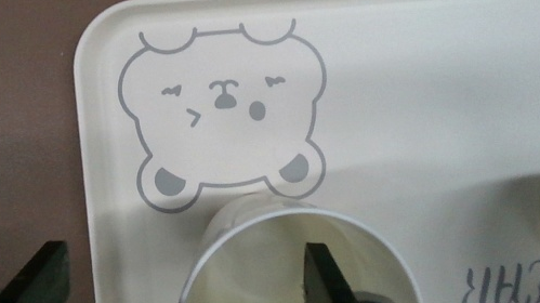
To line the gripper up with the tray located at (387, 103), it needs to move 3.9 inches right.
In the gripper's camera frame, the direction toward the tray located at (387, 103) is up.
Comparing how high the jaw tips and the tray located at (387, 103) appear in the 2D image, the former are lower.
